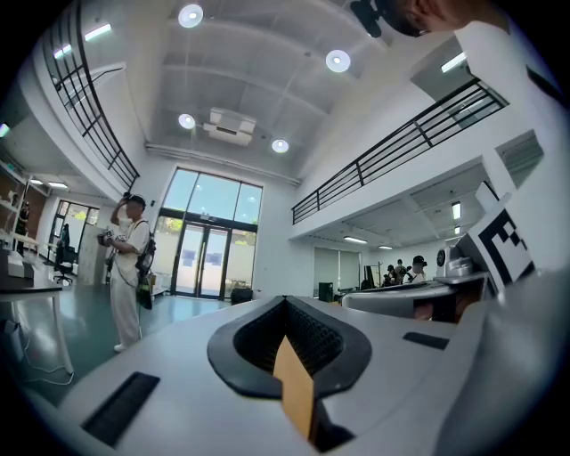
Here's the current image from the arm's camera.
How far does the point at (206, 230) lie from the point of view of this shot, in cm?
396.5 centimetres
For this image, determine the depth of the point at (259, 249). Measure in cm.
431.4 centimetres
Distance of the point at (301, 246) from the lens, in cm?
495.8 centimetres
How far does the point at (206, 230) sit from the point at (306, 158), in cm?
421.1 centimetres
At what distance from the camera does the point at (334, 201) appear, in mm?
3193 millimetres
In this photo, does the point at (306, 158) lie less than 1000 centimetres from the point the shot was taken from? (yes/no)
yes
